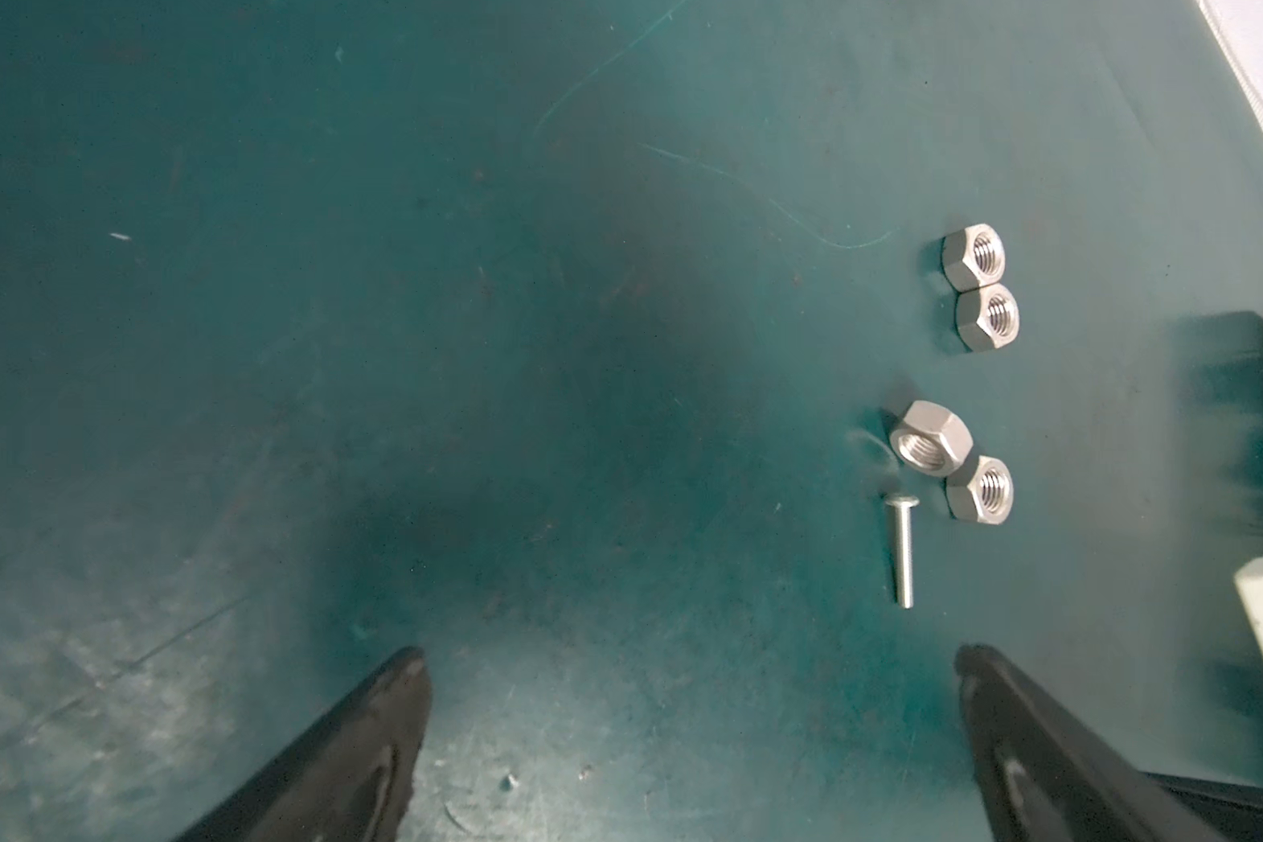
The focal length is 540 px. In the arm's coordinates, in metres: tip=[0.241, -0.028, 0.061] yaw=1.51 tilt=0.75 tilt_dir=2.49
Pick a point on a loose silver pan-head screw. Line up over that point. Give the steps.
Loose silver pan-head screw: pixel (900, 551)
Where the gripper would land: (591, 614)
Offset right in the image ≈ 0.111 m
Offset up in the image ≈ 0.007 m
Image right, in the arm's axes = (cos(yaw), sin(yaw)) = (cos(1.51), sin(1.51)) = (0.061, 0.998)
Image up, in the arm's axes = (-sin(yaw), cos(yaw)) = (-0.998, 0.061)
Move = offset right · image right + offset up · image up = 0.111 · (0.061, 0.998) + 0.007 · (-0.998, 0.061) = (0.000, 0.111) m
Target = tip + move = (0.241, -0.028) + (0.000, 0.111) = (0.241, 0.083) m
Length of the move = √(0.000² + 0.111²) = 0.111 m
Already lined up (within 0.02 m)? 0.111 ≥ 0.02, so no
